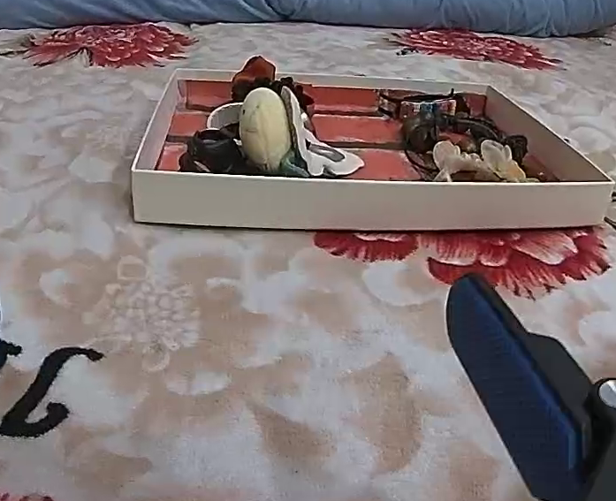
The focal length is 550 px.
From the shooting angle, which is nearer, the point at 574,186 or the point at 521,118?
the point at 574,186

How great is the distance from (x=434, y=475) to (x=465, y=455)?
0.02 metres

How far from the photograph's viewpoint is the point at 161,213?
12.40 inches

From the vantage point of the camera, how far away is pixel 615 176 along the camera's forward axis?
1.444 ft

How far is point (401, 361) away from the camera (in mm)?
247

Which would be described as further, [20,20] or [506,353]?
[20,20]

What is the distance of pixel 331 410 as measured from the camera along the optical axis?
0.725 feet

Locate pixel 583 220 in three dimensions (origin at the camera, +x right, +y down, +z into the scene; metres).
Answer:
(0.198, -0.011, 0.356)

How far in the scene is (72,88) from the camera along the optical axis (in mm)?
521

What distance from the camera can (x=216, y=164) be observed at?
0.32 m

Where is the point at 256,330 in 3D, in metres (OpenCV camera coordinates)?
(-0.023, 0.039, 0.259)

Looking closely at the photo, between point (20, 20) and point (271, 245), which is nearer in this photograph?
point (271, 245)

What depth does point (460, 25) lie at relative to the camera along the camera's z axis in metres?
0.92

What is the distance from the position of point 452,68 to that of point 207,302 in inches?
21.16

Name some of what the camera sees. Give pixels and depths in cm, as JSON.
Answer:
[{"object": "tray", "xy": [362, 201], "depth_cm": 32.2}]

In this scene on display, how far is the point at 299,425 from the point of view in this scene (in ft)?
0.70

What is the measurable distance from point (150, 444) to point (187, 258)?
12.7 cm

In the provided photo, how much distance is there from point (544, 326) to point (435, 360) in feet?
0.22
